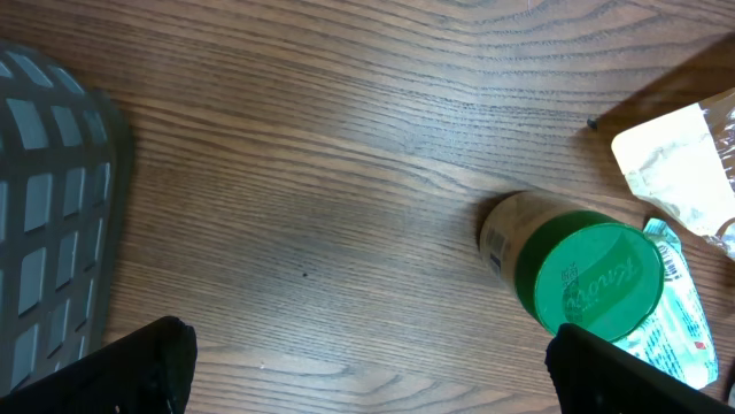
Check whether the width of the jar seen at (578, 263) is under 3.9 centimeters. Answer: no
How much is the distance from the grey basket seen at (64, 136) to the pale green packet seen at (670, 343), in cm? No need to be exact. Answer: 37 centimeters
Depth estimate for the grey basket seen at (64, 136), please. Report lengths in cm. No need to be exact. Answer: 16 centimeters
How far does the camera sit from the jar seen at (578, 263), in cm? No need to be exact. Answer: 18 centimeters
